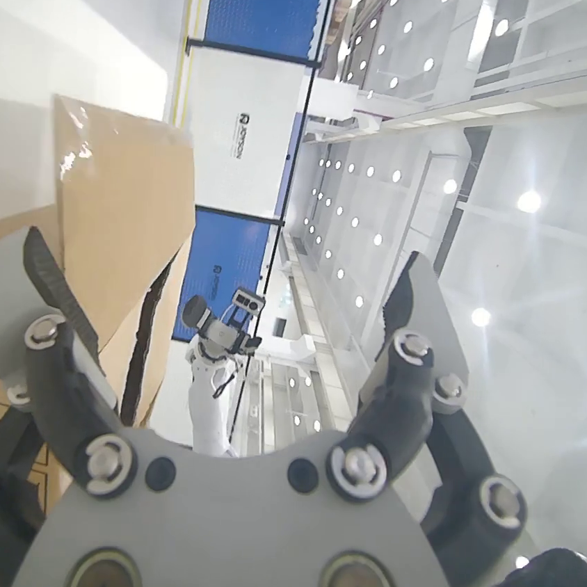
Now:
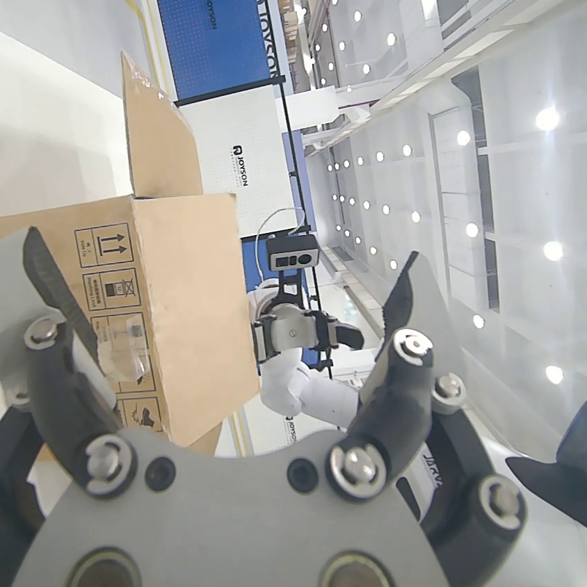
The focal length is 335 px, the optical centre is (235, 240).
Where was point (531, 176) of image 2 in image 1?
[493, 247]
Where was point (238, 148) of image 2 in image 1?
[245, 117]
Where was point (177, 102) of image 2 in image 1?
[201, 42]
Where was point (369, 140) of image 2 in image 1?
[367, 151]
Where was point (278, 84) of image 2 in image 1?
[311, 68]
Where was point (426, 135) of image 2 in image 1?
[419, 169]
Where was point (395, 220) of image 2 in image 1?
[358, 234]
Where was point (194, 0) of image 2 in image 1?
out of view
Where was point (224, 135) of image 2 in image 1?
[238, 98]
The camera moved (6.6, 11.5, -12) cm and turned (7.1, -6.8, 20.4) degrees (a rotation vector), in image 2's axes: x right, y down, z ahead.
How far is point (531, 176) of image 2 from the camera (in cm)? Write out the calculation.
In image 1: (493, 247)
Lens distortion: too large to triangulate
Estimated depth ≈ 395.9 cm
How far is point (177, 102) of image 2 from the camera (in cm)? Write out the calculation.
In image 1: (201, 42)
Lens distortion: small
With the camera's turn undone = (201, 42) rotated by (-7.1, 6.8, -20.4) degrees = (186, 111)
Disparity in x = 186 − 177 = 9 px, too small to triangulate
Estimated depth ≈ 311.6 cm
